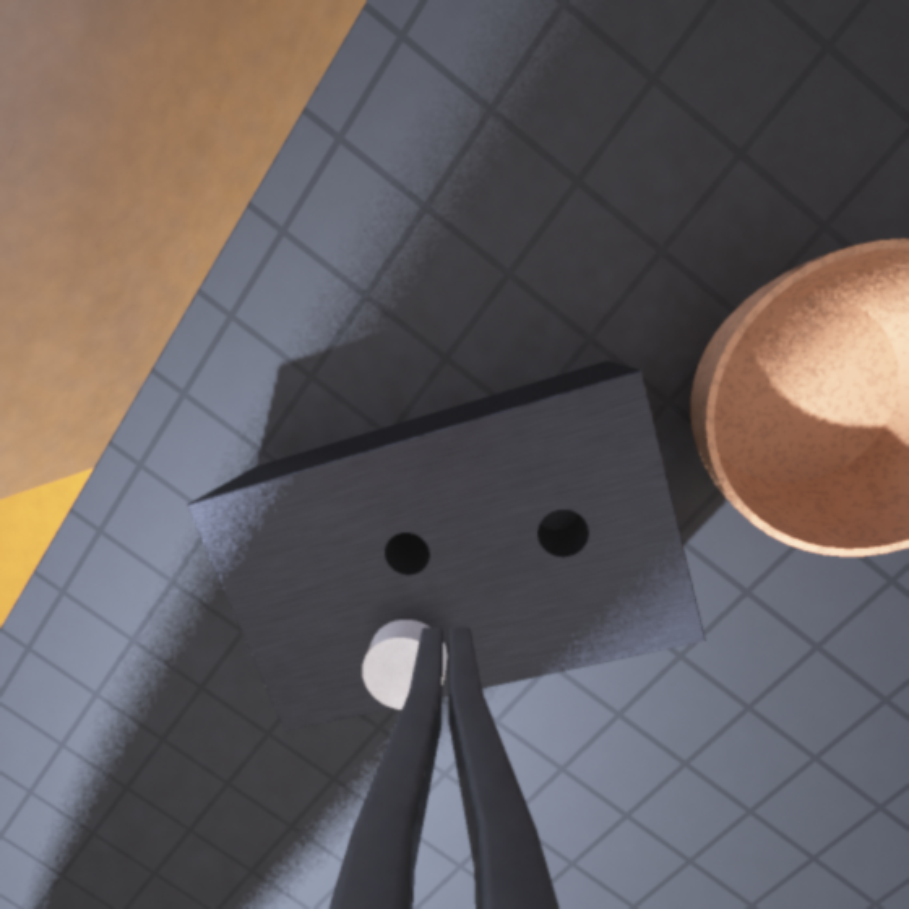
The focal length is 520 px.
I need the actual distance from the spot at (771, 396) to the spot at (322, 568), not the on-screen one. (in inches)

7.6

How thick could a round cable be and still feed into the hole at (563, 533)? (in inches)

0.7

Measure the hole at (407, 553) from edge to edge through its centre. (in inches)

0.7

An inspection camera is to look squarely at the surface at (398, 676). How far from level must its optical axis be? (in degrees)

90

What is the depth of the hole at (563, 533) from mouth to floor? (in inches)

1.0

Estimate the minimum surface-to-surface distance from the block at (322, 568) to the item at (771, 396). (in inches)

0.7

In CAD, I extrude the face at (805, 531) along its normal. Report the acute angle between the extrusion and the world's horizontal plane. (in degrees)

7

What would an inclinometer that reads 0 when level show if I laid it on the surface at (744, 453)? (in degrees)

0

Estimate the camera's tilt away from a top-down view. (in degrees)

14

